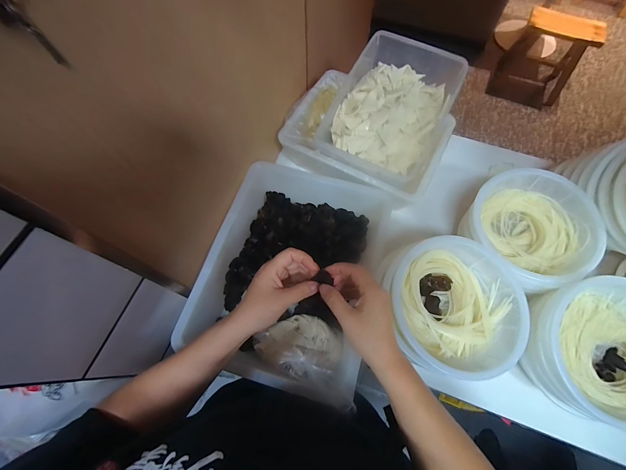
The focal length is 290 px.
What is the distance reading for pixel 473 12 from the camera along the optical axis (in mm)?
2012

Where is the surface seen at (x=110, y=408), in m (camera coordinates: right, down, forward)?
(-0.212, 0.181, 0.299)

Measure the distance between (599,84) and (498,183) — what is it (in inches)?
93.40

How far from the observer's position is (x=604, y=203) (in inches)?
17.09

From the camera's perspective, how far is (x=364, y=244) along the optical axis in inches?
21.23

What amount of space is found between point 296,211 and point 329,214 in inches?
2.64

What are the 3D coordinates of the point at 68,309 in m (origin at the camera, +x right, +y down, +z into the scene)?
(-0.346, 0.105, 0.404)

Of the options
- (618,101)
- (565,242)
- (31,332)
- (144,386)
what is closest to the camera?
(144,386)

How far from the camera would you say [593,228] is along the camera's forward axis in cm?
44.5

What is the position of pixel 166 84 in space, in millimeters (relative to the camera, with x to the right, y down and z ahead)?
(-155, -158, 302)

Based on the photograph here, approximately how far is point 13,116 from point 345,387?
434 millimetres

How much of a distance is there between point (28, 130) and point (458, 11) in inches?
105.70

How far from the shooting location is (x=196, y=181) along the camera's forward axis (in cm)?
40.4

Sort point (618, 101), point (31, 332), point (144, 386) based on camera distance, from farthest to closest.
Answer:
point (618, 101) → point (31, 332) → point (144, 386)

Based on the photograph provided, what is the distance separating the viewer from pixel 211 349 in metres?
0.322

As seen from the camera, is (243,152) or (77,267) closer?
(77,267)

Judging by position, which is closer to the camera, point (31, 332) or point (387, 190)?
point (31, 332)

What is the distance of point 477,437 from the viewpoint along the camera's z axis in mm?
1108

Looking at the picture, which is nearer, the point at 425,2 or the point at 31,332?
the point at 31,332

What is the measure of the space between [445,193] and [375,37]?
348 mm

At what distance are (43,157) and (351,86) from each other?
1.706ft

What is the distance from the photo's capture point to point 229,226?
1.632ft

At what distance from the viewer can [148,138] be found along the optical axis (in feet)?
1.013
